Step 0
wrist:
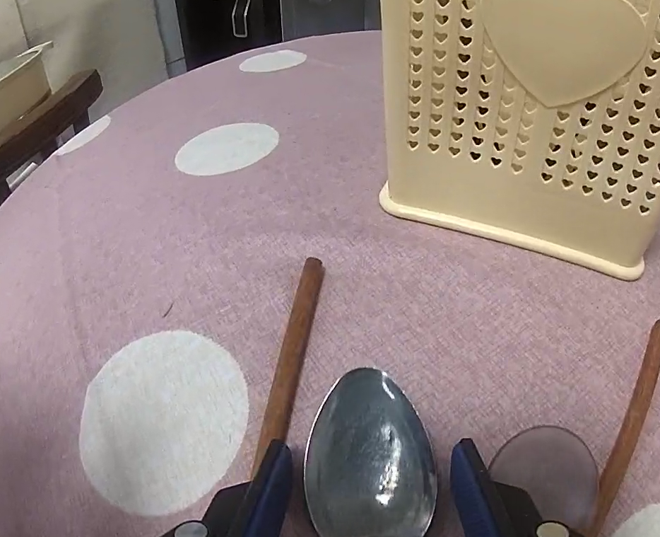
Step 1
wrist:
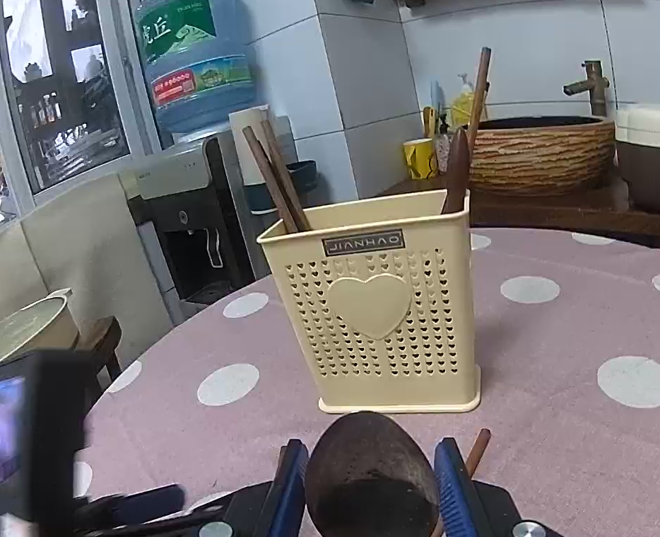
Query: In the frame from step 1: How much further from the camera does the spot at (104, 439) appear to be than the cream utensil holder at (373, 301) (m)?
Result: approximately 0.096 m
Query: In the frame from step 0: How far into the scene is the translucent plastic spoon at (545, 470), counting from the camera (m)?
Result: approximately 0.096 m
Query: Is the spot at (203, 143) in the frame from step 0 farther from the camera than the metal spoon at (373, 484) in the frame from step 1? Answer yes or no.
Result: yes
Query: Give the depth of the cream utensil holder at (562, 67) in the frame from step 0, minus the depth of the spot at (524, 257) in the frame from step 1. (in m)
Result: -0.416 m
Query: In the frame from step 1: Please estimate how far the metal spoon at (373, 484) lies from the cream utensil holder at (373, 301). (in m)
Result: approximately 0.191 m
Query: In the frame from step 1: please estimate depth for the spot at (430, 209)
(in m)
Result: approximately 0.317 m
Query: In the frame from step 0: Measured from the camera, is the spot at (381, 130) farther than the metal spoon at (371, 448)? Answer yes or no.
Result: yes
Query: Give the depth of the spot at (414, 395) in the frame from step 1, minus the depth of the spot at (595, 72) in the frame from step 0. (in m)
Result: 0.197 m
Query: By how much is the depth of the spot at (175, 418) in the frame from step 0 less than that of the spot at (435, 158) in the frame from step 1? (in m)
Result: 1.019 m
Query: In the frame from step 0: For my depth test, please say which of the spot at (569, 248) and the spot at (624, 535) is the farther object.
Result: the spot at (569, 248)
